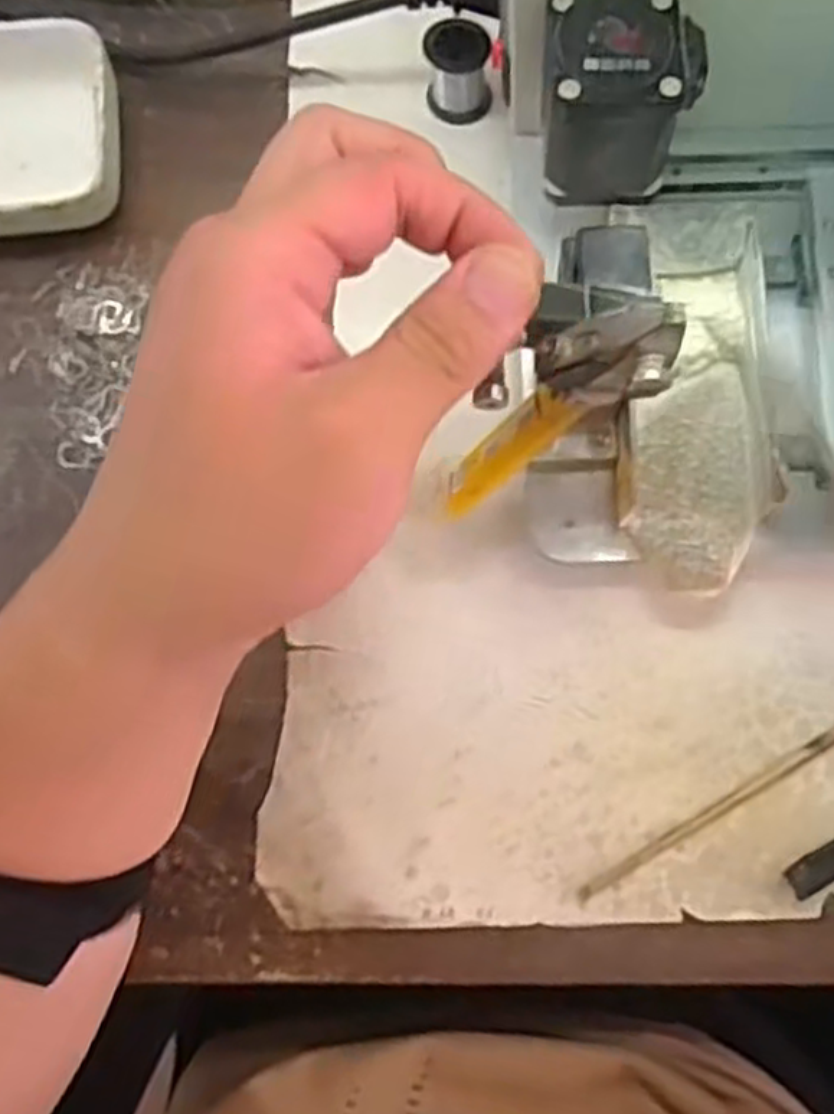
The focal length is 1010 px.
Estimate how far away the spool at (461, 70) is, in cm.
41.4
